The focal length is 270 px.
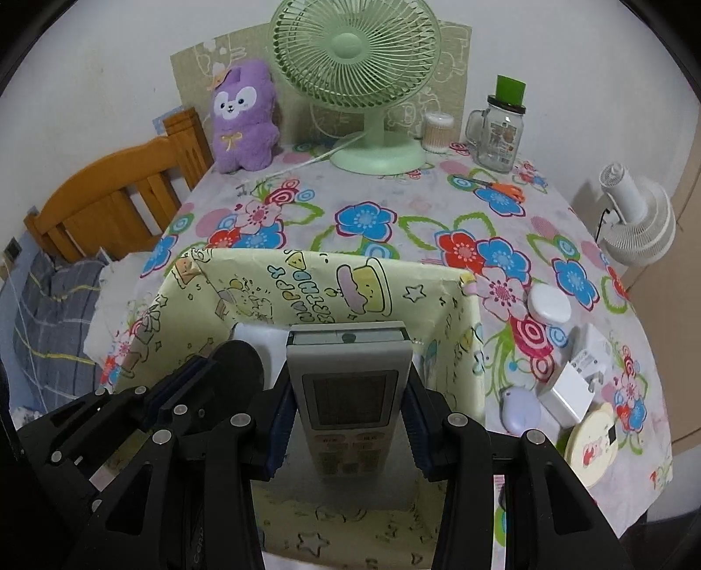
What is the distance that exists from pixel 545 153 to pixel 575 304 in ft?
1.668

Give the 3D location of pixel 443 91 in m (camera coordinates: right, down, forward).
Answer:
(0.192, -0.423, 0.400)

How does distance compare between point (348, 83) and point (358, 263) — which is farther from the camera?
point (348, 83)

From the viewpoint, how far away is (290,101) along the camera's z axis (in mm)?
422

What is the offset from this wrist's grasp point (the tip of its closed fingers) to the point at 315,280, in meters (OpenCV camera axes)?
(-0.022, -0.049, 0.037)

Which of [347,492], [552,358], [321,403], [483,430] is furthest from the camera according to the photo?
[552,358]

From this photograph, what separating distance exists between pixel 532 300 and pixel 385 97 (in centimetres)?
30.2

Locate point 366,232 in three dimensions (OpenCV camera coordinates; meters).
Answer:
(0.021, -0.080, 0.312)

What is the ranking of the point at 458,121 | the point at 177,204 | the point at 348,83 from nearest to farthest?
the point at 348,83
the point at 458,121
the point at 177,204

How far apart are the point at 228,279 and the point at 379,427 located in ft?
0.463

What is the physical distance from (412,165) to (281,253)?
1.113 ft

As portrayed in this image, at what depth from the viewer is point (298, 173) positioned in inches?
16.26

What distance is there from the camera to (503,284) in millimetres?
257

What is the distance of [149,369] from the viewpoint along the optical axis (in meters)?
0.136

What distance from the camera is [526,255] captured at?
28.1 cm

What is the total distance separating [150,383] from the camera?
135mm

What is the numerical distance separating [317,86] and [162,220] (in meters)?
0.578

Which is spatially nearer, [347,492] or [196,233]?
[347,492]

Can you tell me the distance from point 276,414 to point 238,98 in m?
0.498

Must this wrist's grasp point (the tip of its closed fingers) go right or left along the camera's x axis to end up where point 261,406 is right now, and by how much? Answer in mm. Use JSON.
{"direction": "left", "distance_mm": 32}

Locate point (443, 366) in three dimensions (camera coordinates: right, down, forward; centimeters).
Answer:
(5.5, 3.9, 14.7)

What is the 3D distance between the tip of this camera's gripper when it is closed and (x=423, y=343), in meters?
0.080

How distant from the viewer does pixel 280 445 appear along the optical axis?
7.9 centimetres

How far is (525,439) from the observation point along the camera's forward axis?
2.46 inches

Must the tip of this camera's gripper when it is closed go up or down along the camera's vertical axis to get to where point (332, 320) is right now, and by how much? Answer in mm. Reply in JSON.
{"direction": "up", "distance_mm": 22}

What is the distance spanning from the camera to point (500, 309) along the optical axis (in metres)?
0.239
